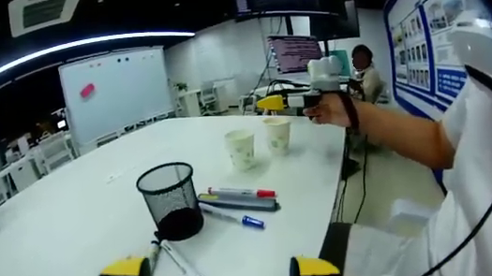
In photo terms, if a rope tied to the whiteboard near (130, 94) is pulled leftwards, does the whiteboard near (130, 94) move toward the centre or away from the centre?
A) toward the centre
B) away from the centre

B)

If I'm setting the paper cup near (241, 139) down, will it need less room than the whiteboard near (130, 94)?
A) no
B) yes

B)

If you ran a tape measure from the lens to each object, which of the paper cup or the blue-capped marker near (246, 221) would give the larger reading?
A) the paper cup
B) the blue-capped marker

A)

If you wanted to hide one of these under the other, which would go on top, the whiteboard near (130, 94) or the paper cup?
A) the paper cup
B) the whiteboard

B)

